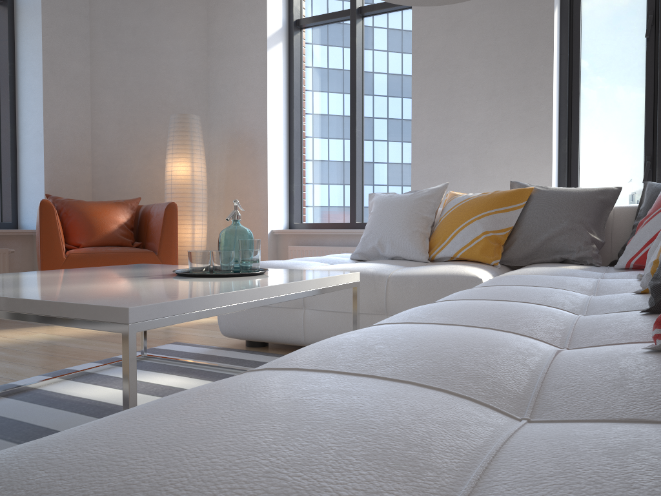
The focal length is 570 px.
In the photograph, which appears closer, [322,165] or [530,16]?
[530,16]

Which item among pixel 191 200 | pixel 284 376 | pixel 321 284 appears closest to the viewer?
pixel 284 376

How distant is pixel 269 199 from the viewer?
495 cm

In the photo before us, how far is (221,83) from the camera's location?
5130 millimetres

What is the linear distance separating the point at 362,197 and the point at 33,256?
276cm

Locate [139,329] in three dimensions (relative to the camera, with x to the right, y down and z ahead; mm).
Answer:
(-389, 165, 1164)

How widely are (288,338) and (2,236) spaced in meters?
2.92

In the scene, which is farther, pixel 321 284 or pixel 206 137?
pixel 206 137

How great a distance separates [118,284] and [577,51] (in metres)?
3.79

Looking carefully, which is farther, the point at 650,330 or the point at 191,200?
the point at 191,200

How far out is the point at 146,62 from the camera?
198 inches

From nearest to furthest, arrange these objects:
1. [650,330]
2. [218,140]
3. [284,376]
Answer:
[284,376], [650,330], [218,140]

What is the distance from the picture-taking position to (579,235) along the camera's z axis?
2.70 meters

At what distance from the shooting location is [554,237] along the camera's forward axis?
2741 millimetres

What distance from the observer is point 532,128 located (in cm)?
390

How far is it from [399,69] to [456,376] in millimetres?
4481

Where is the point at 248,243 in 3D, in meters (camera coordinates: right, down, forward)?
(-0.28, -0.02, 1.95)

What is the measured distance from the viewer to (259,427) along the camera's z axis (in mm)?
469

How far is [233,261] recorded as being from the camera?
6.27ft

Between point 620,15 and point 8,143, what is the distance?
4.77 meters

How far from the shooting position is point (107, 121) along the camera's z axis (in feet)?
16.3

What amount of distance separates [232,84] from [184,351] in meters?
3.03

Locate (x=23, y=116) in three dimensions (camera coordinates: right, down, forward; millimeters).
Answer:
(-2488, -1065, 4640)
